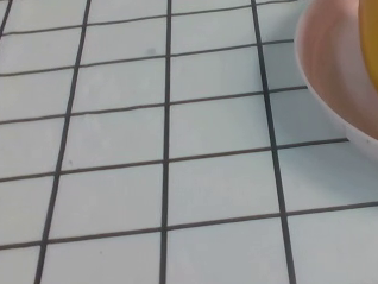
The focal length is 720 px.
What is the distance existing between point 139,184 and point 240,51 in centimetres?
10.2

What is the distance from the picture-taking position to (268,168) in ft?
1.013

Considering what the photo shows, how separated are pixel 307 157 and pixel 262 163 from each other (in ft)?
0.065

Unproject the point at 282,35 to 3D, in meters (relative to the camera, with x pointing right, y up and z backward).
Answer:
(0.049, 0.057, -0.381)

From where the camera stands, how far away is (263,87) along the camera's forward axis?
0.351 metres

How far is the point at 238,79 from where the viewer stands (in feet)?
1.176

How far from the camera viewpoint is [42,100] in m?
0.369

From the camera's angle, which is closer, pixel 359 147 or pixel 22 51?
pixel 359 147

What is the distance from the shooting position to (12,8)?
17.39 inches

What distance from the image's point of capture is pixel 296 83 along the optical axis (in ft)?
1.143

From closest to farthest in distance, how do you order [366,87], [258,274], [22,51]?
[258,274] < [366,87] < [22,51]

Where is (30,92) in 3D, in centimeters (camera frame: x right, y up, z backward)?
(-8.0, 2.5, -37.6)

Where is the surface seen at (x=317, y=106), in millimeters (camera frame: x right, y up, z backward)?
(60, 17, -334)

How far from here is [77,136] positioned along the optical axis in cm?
34.4

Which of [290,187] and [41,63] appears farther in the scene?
[41,63]

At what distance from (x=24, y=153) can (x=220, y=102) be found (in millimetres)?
94

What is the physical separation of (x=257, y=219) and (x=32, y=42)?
18.7 centimetres

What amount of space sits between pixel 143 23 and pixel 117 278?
0.583 ft

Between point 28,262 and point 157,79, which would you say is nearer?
point 28,262

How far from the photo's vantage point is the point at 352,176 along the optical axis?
297mm

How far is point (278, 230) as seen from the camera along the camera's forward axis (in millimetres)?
282

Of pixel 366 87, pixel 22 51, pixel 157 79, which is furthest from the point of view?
pixel 22 51

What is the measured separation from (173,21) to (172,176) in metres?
0.124
